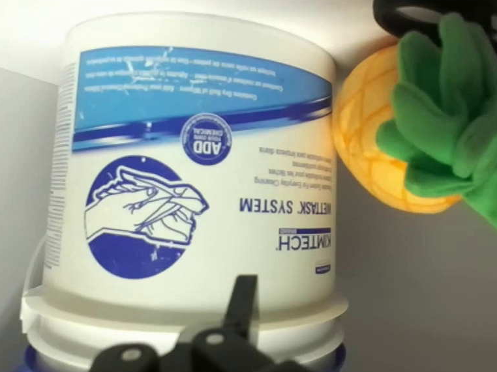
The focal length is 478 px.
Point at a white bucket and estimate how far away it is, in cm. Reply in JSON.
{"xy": [211, 184], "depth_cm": 21.7}
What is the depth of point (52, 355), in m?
0.227
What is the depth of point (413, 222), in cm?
40.9
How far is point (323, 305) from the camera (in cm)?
25.9
